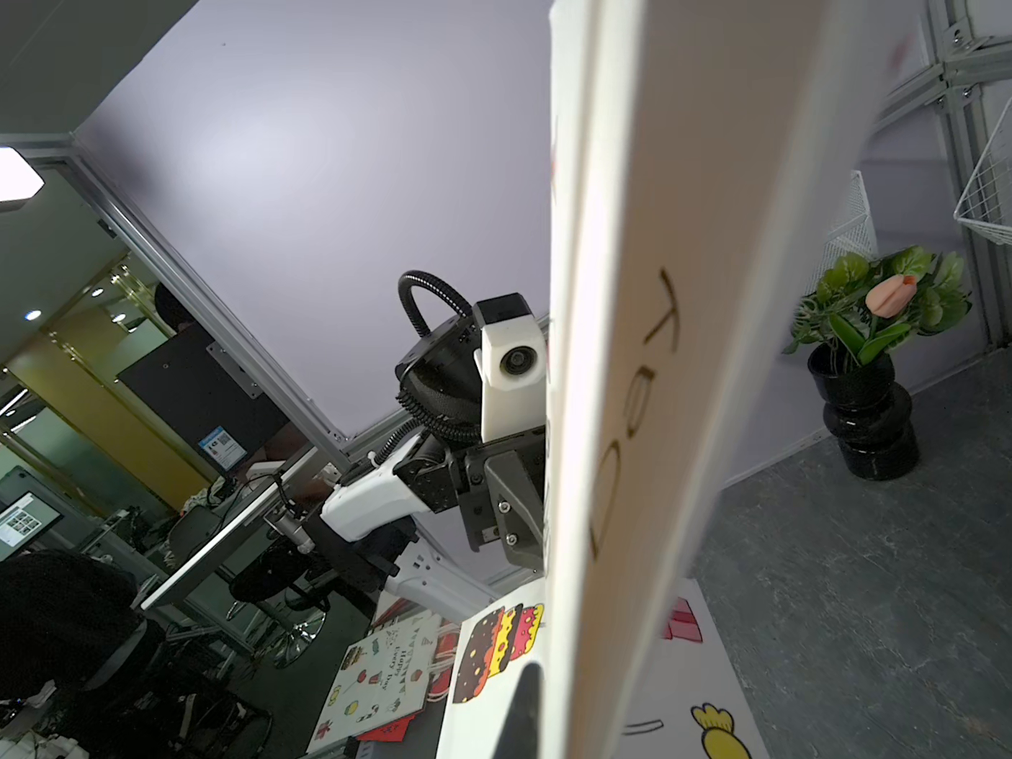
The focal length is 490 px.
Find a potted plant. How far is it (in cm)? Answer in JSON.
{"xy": [892, 298], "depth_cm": 49.5}
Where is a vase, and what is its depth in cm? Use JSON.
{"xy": [868, 406], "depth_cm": 62.3}
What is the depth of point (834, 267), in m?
0.55
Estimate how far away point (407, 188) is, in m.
0.68
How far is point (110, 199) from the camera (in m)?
0.66
